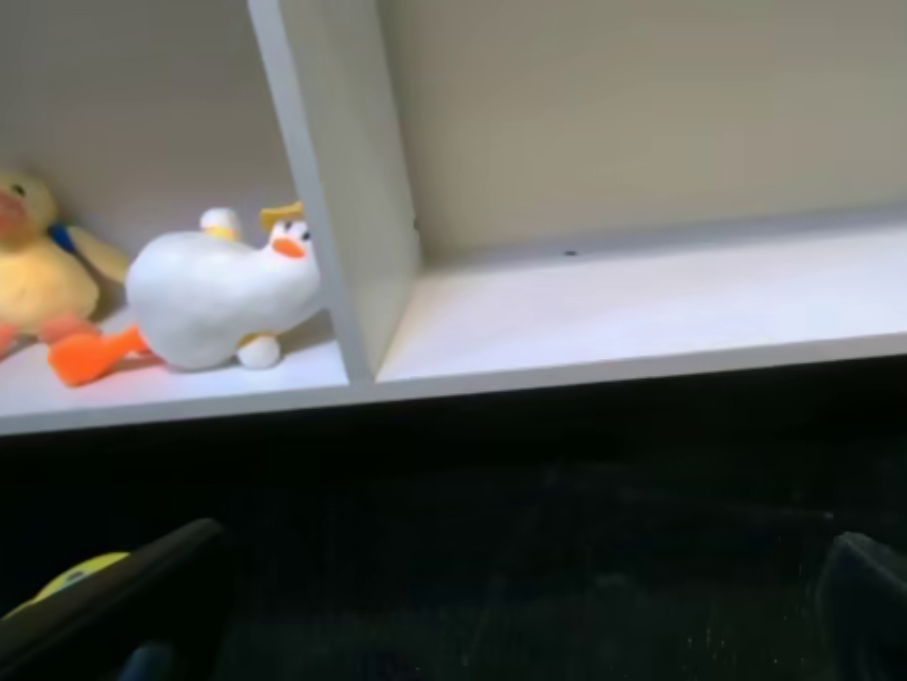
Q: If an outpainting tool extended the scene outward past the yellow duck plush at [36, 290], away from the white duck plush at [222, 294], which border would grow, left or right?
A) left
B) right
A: A) left
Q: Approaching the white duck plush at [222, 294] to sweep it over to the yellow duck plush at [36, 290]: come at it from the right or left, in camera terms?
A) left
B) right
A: B) right
